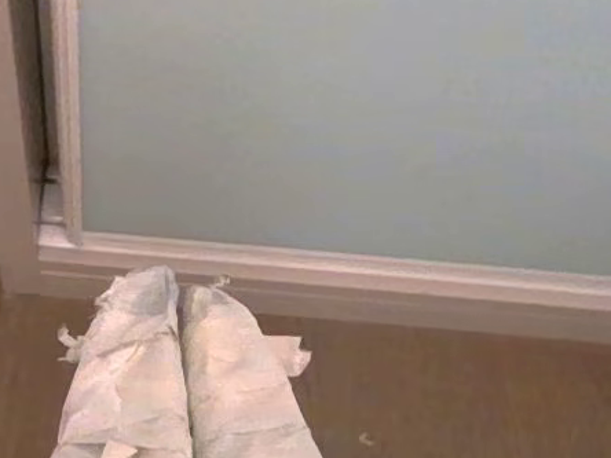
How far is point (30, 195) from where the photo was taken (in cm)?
64.7

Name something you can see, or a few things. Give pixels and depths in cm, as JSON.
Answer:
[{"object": "pale door panel", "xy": [512, 52], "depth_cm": 56.8}]

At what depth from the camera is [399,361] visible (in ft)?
2.62

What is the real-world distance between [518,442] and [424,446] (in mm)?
78

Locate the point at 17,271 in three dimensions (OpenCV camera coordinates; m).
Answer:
(-0.238, 0.033, 0.721)

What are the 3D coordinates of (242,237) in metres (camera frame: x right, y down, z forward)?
(-0.051, 0.007, 0.732)

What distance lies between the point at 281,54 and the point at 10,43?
15.9 centimetres

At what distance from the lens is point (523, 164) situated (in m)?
0.66

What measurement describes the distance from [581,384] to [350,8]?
44.0 cm

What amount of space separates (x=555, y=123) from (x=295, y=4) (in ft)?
0.65

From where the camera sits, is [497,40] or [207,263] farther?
[207,263]

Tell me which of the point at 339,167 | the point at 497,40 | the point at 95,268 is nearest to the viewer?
the point at 497,40

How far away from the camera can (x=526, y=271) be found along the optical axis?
787 millimetres

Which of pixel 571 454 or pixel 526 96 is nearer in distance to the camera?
pixel 526 96

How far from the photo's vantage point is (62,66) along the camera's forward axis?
1.795 ft

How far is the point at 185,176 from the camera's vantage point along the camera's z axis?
0.65 m

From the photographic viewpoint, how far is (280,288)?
0.76 meters

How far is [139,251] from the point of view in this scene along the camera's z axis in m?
0.73
